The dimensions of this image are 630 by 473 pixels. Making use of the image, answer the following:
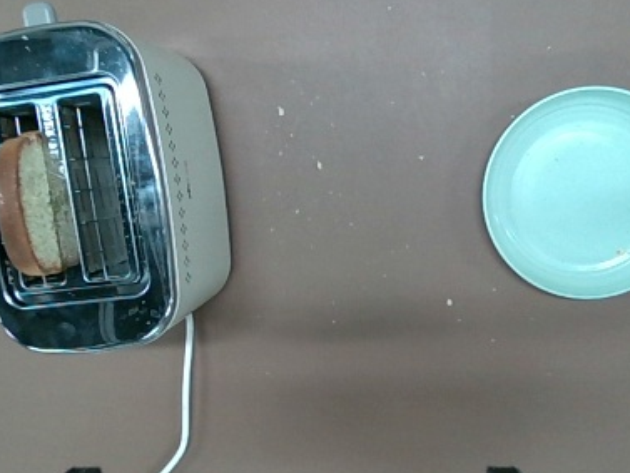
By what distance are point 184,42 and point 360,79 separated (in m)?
0.178

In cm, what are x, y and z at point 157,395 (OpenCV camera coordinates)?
(-16.8, 17.0, 69.9)

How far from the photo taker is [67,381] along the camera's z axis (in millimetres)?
712

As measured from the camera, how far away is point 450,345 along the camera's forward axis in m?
0.649

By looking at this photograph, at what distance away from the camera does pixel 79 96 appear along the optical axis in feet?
1.571

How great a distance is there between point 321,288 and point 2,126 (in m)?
0.323

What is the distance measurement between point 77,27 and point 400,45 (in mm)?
294

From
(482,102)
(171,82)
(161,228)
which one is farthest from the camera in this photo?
(482,102)

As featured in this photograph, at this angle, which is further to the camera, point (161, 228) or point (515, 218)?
point (515, 218)

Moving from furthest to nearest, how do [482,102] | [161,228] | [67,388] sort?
[67,388] > [482,102] > [161,228]

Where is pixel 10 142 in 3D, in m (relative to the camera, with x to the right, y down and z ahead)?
(-0.213, -0.066, 0.460)

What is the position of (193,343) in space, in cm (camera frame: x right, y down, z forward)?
(-12.8, 11.2, 68.6)

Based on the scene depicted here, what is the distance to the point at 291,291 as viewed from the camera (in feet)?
2.179

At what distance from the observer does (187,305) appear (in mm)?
533

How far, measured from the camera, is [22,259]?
1.511ft

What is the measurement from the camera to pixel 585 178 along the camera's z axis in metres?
0.603

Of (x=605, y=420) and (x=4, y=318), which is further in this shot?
(x=605, y=420)

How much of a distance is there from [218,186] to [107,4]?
0.714 feet

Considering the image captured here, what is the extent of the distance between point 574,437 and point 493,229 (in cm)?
23.2

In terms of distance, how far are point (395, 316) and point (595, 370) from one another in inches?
8.12

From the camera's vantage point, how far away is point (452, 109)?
619 mm

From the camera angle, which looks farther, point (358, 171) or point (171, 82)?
point (358, 171)

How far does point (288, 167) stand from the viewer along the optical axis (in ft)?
2.125
